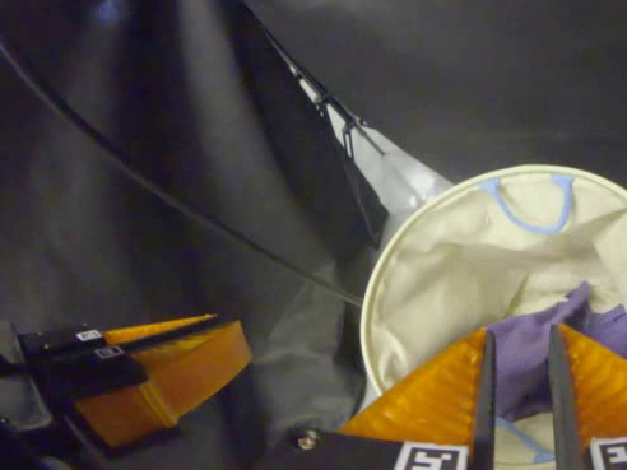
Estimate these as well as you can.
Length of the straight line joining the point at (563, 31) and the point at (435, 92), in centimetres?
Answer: I'd say 20.6 centimetres.
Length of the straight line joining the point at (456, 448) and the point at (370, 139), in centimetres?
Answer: I'd say 61.6 centimetres.
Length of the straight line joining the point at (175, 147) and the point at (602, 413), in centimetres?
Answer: I'd say 60.3 centimetres.
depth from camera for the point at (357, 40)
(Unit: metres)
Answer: I'd say 0.488 metres.
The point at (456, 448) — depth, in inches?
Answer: Roughly 3.0 inches from the viewpoint.
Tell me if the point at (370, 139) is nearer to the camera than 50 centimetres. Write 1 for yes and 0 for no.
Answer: 0
